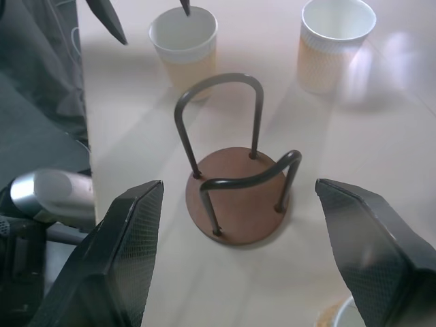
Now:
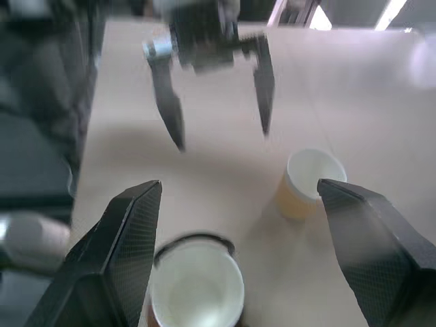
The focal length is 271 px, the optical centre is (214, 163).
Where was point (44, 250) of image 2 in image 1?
[78, 200]
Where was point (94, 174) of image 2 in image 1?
[99, 101]
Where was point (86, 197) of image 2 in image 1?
[97, 123]
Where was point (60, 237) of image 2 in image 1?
[90, 187]
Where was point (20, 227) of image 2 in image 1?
[47, 181]
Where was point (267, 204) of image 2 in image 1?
[290, 83]
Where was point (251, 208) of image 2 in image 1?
[274, 91]
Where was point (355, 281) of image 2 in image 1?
on the gripper
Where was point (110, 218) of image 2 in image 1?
on the gripper
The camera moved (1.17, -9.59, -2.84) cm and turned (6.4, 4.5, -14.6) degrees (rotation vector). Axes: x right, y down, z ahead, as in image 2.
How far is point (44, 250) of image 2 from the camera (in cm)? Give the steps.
In image 1: (78, 200)
Lens distortion: small
Without the rotation = (78, 200) rotated by (-6.4, -4.5, 14.6) degrees = (39, 193)
Parallax in y = 193 − 250 = -57 px
Pixels from centre = 193 − 163 = 30 px
Depth = (focal length × move down − pixels from centre × move ahead) / parallax = (271 × (-9.59) − 30 × (-2.84)) / (-57) = (-2598.89 − (-85.2)) / (-57) = -2513.69 / (-57) = 44.1 cm
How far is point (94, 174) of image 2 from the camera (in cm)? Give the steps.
In image 1: (99, 101)
Lens distortion: small
Without the rotation = (99, 101) rotated by (-6.4, -4.5, 14.6) degrees = (92, 101)
Parallax in y = 101 − 174 = -73 px
Pixels from centre = 101 − 163 = -62 px
Depth = (focal length × move down − pixels from centre × move ahead) / parallax = (271 × (-9.59) − (-62) × (-2.84)) / (-73) = (-2598.89 − 176.08) / (-73) = -2774.97 / (-73) = 38.0 cm
